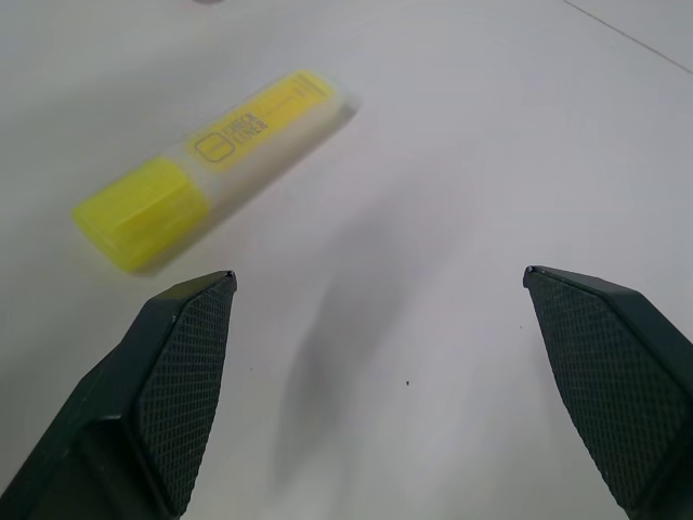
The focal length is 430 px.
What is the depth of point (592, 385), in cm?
7.5
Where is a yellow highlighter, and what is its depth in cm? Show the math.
Pixel: (230, 157)
Endpoints: (194, 133), (238, 202)
Apparent size = sqrt((238 - 194)^2 + (202 - 133)^2) = 82 px
True size: about 2.9 cm
Depth = focal length * true size / apparent size = 430 * 2.9 / 82 = 15.2 cm
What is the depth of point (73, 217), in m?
0.137
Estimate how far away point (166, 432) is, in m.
0.063
